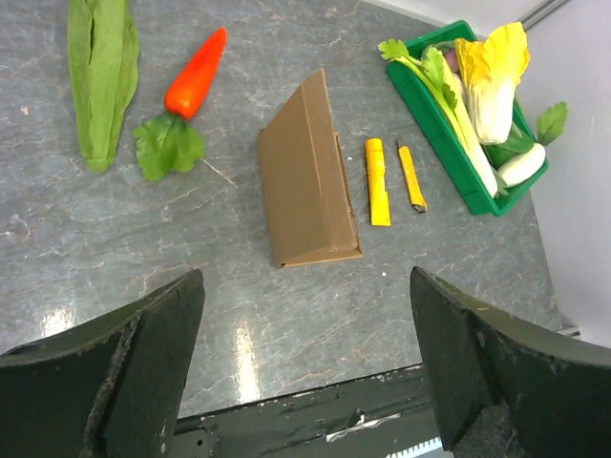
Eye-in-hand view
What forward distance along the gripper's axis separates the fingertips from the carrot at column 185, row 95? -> 36.6 cm
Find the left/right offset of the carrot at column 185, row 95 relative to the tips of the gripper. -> 15.9 cm left
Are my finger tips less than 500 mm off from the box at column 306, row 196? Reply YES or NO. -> YES
